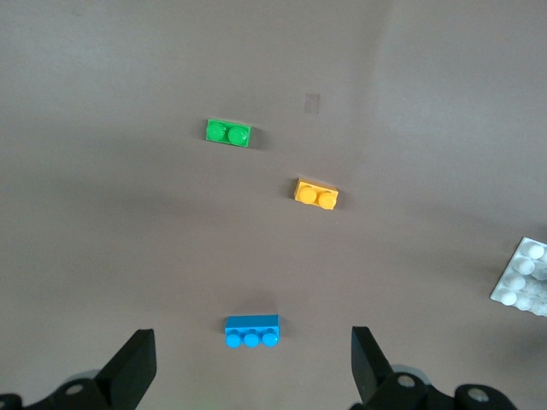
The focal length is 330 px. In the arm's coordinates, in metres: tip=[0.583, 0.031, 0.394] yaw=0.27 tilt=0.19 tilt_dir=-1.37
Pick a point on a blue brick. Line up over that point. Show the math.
Blue brick: pixel (252, 331)
Going straight down, the gripper lands at: (272, 181)
Offset right in the picture ≈ -0.040 m
Offset up in the picture ≈ -0.256 m
Picture right, in the arm's axes = (cos(yaw), sin(yaw)) = (cos(0.27), sin(0.27)) = (0.964, 0.267)
Picture up, in the arm's axes = (-sin(yaw), cos(yaw)) = (-0.267, 0.964)
Move = offset right × picture right + offset up × picture up = -0.040 × (0.964, 0.267) + (-0.256) × (-0.267, 0.964) = (0.030, -0.257) m
New position = tip + move = (0.583, 0.031) + (0.030, -0.257) = (0.613, -0.226) m
Distance to move = √(0.030² + (-0.257)²) = 0.259 m
Lined up to begin with (within 0.02 m)? 0.259 ≥ 0.02, so no
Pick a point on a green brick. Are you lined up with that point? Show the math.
Green brick: pixel (229, 131)
Going straight down, the gripper lands at: (272, 181)
Offset right in the picture ≈ -0.059 m
Offset up in the picture ≈ 0.083 m
Picture right, in the arm's axes = (cos(yaw), sin(yaw)) = (cos(0.27), sin(0.27)) = (0.964, 0.267)
Picture up, in the arm's axes = (-sin(yaw), cos(yaw)) = (-0.267, 0.964)
Move = offset right × picture right + offset up × picture up = -0.059 × (0.964, 0.267) + 0.083 × (-0.267, 0.964) = (-0.079, 0.064) m
New position = tip + move = (0.583, 0.031) + (-0.079, 0.064) = (0.504, 0.095) m
Distance to move = √((-0.079)² + 0.064²) = 0.102 m
Lined up (within 0.02 m)? 0.102 ≥ 0.02, so no
